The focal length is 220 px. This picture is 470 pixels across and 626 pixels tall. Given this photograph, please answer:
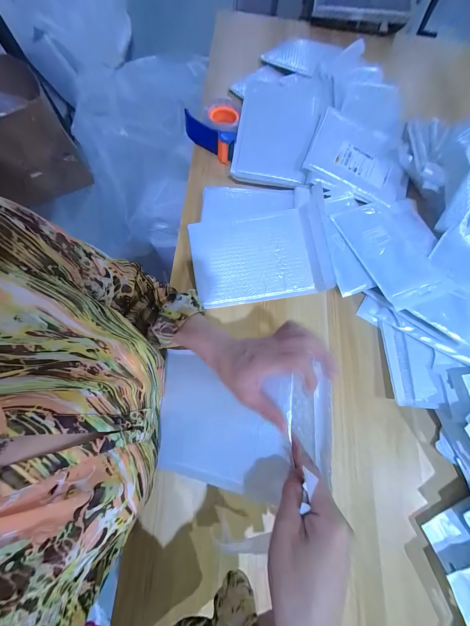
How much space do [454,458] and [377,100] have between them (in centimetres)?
82.3

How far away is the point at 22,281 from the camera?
161mm

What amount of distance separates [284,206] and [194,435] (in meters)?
0.448

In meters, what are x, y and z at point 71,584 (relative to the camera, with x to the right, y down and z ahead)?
(-0.122, 0.203, 0.167)

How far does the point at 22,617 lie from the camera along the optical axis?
0.440ft

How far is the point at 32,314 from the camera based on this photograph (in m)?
0.161

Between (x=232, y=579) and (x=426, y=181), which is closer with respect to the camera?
(x=232, y=579)

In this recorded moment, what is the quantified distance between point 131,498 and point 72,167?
1522mm

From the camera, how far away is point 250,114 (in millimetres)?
640

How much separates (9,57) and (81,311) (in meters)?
1.601

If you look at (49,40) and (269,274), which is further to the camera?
(49,40)

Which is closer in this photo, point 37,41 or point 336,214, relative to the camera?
point 336,214

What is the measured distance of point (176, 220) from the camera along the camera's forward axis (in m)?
0.843

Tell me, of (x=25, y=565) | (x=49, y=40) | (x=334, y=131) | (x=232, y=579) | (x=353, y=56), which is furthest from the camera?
(x=49, y=40)

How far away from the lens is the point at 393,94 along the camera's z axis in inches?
23.54

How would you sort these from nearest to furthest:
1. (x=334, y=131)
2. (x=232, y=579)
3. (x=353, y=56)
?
(x=232, y=579)
(x=334, y=131)
(x=353, y=56)

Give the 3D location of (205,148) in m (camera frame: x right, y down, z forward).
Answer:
(-0.070, -0.394, 0.535)

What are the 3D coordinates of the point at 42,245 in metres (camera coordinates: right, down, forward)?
(-0.150, -0.053, 0.175)

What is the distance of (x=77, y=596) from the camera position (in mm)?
174

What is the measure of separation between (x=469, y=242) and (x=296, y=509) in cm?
56.3

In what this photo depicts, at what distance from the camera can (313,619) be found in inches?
6.06

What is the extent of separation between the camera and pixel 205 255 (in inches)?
17.14

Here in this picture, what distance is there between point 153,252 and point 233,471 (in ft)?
2.735
